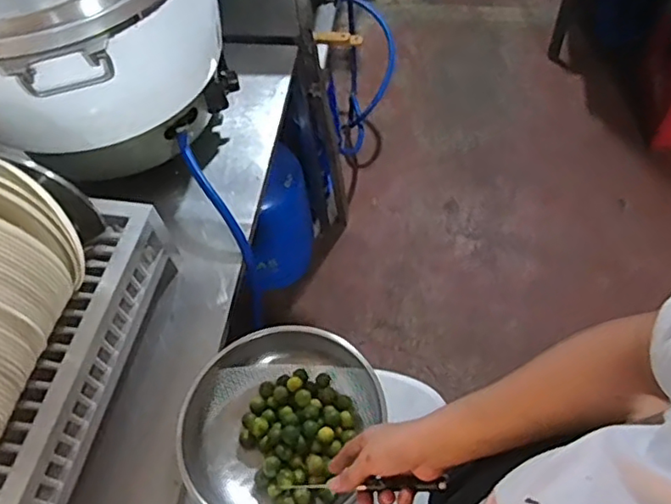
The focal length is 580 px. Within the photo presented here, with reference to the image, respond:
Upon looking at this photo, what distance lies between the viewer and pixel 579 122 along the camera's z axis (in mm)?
2027

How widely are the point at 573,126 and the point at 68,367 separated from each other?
71.19 inches

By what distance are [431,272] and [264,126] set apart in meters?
0.762

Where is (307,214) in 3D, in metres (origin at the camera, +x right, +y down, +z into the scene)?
(-0.081, -0.113, 1.740)

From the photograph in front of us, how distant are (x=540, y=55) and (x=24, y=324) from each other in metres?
2.081

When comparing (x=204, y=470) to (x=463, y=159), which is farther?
(x=463, y=159)

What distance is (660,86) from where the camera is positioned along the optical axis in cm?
199.2

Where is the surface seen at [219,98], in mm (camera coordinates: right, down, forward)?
(-221, -295, 1131)

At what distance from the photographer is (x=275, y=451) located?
2.770 feet

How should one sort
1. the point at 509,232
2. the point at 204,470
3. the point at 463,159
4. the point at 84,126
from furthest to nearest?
the point at 463,159, the point at 509,232, the point at 84,126, the point at 204,470

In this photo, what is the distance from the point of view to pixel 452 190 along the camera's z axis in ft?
6.784

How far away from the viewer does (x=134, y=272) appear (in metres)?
0.907

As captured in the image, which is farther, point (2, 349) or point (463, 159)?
point (463, 159)

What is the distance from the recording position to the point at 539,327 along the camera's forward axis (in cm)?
149.6

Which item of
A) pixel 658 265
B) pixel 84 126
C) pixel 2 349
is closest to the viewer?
pixel 2 349

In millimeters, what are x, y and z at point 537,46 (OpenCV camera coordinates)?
(809, -824, 2264)

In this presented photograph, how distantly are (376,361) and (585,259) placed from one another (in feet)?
2.339

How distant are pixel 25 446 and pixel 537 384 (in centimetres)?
61.6

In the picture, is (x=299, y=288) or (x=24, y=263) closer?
(x=24, y=263)

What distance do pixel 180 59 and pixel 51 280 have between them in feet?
1.491

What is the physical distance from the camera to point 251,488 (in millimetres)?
837

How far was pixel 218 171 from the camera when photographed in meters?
1.154

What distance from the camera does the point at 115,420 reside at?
2.964 ft
